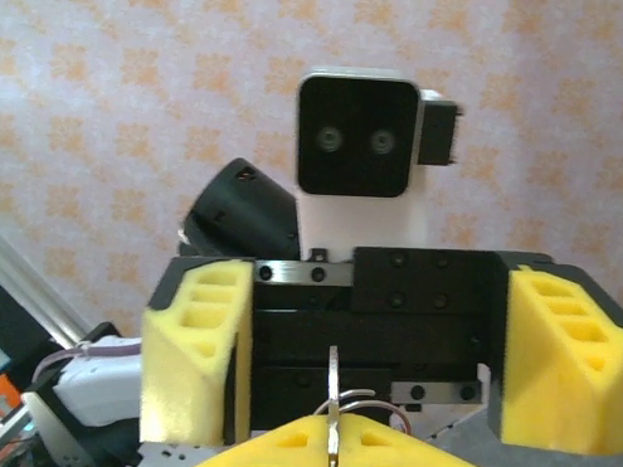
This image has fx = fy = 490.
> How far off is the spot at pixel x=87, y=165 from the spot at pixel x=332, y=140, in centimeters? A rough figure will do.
About 62 centimeters
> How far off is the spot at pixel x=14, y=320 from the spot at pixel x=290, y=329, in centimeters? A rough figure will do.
About 85 centimeters
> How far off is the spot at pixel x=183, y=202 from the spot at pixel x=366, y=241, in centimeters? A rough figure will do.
About 56 centimeters
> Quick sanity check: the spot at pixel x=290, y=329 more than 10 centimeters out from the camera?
Yes
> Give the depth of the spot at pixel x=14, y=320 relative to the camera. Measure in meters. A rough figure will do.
About 0.86 meters
